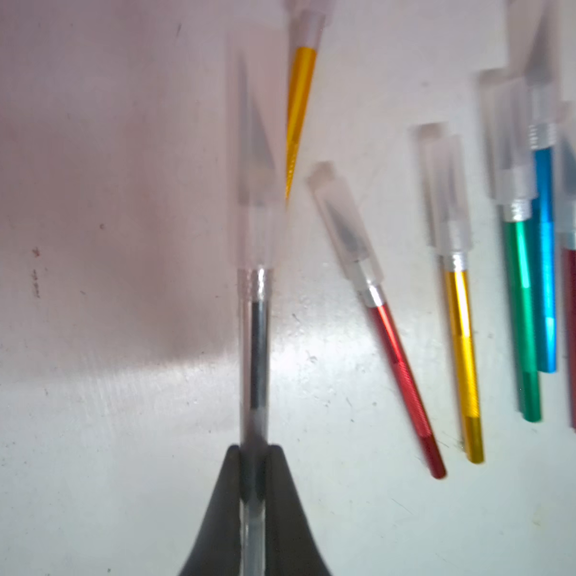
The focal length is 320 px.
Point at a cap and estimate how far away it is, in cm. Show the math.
Pixel: (340, 214)
Edges: (319, 162), (369, 286)
Apparent size = √((369 − 319)² + (286 − 162)²) = 134 px
Actual size ≈ 4.9 cm
Depth = focal length × actual size ÷ apparent size = 320 × 4.9 ÷ 134 = 11.7 cm
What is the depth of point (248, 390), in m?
0.083
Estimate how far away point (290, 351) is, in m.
0.136
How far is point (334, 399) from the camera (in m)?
0.144
